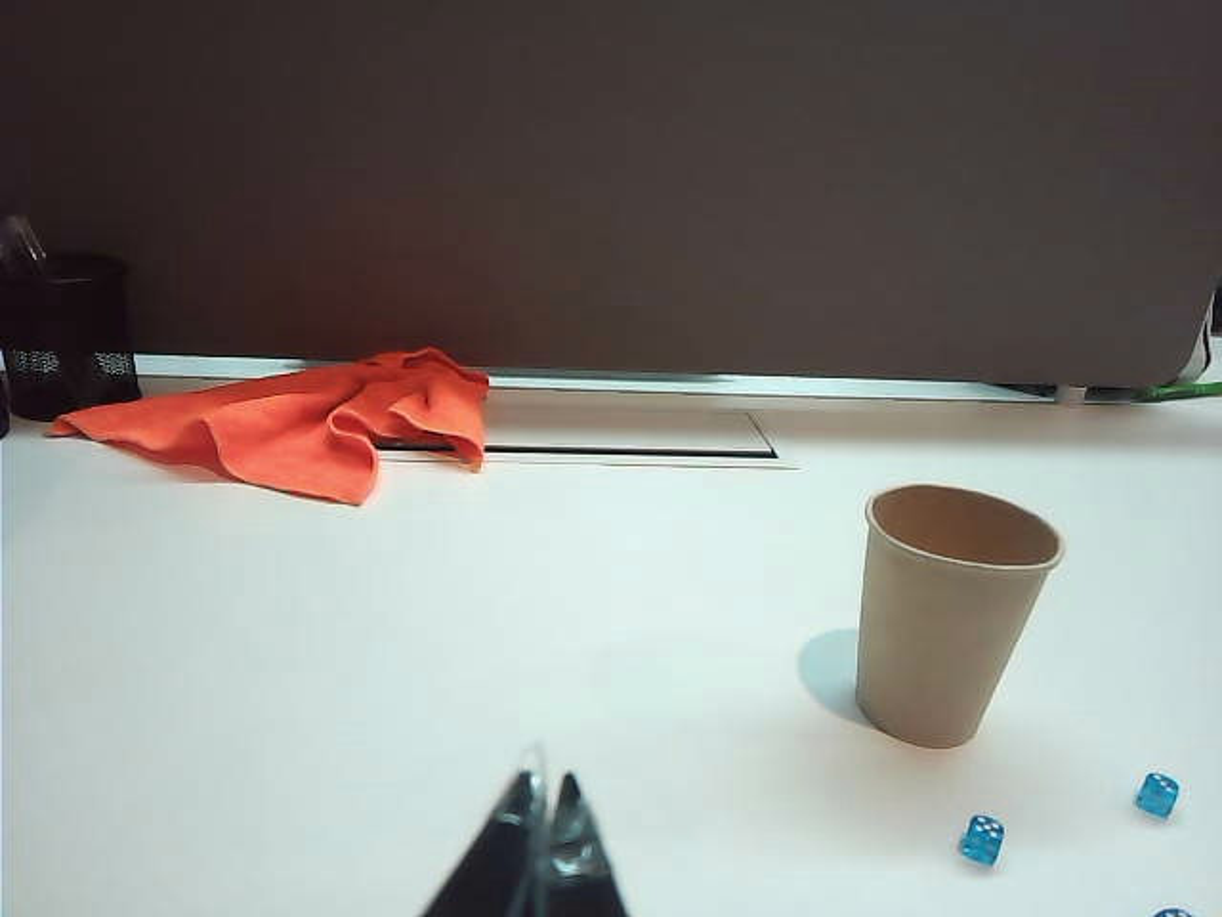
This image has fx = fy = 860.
* **nearest pick (the cup located at x=944, y=597, the orange cloth):** cup
* **the cup located at x=944, y=597 end-to-end length (cm):** 11
* **the orange cloth located at x=298, y=430–the blue dice located at x=982, y=839 distance (cm):** 47
